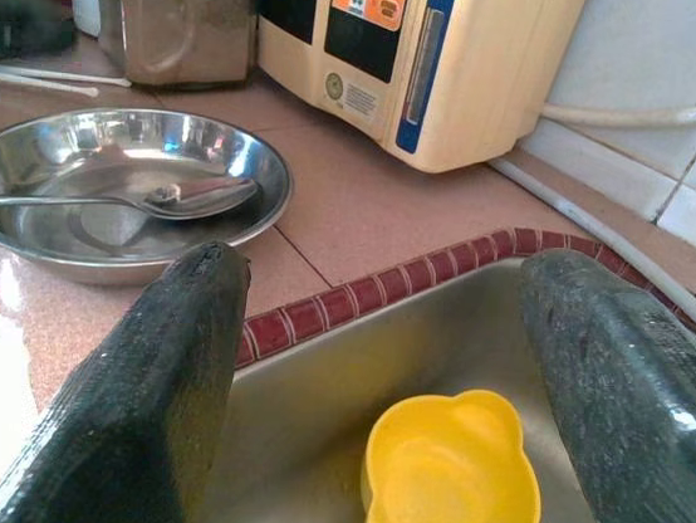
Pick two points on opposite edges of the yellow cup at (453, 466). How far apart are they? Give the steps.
Real span ~ 10.9 cm
Opposite edges: (362, 466), (532, 466)
Span in pixels = 532 - 362 = 170 px
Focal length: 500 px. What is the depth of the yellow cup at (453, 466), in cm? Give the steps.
Distance from the camera = focal length * real span / span in pixels = 500 * 10.9 / 170 = 32.1 cm
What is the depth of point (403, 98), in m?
0.329
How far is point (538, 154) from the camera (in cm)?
44.5
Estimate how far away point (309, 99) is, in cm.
40.3
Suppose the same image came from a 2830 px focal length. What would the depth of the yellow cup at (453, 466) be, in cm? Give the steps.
Distance from the camera = focal length * real span / span in pixels = 2830 * 10.9 / 170 = 181.5 cm
